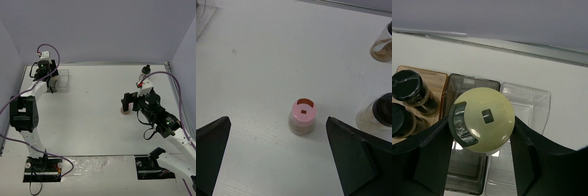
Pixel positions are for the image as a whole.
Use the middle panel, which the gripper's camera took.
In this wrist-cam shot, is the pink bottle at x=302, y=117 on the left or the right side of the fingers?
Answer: It's right for the pink bottle at x=302, y=117.
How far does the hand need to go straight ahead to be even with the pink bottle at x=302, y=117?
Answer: 3.3in ahead.
